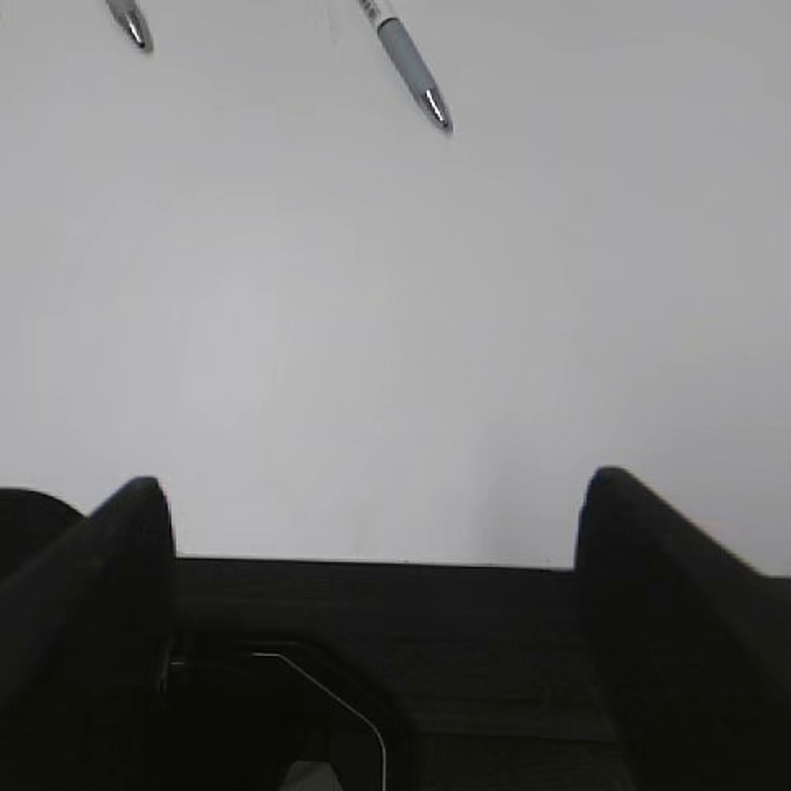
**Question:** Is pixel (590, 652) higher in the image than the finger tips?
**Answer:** no

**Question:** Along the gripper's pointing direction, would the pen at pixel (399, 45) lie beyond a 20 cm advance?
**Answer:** yes

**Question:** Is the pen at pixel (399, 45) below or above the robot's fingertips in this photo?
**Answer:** above

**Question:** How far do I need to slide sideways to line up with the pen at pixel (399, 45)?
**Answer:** 1.5 cm to the right

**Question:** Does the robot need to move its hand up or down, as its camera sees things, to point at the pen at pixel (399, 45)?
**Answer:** up

